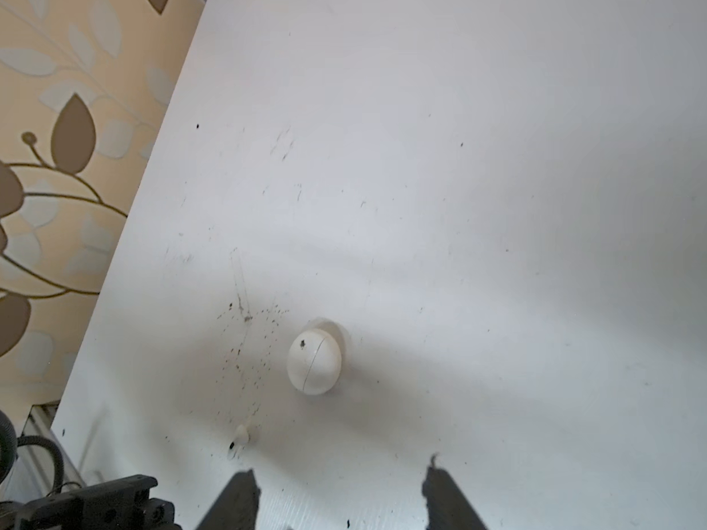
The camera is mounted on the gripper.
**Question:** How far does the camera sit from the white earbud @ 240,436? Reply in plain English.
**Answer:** The depth of the white earbud @ 240,436 is 13.4 in.

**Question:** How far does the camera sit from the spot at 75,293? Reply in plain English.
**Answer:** The depth of the spot at 75,293 is 24.3 in.

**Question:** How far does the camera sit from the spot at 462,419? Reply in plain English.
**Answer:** The depth of the spot at 462,419 is 9.9 in.

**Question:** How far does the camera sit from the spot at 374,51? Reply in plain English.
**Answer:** The depth of the spot at 374,51 is 15.3 in.

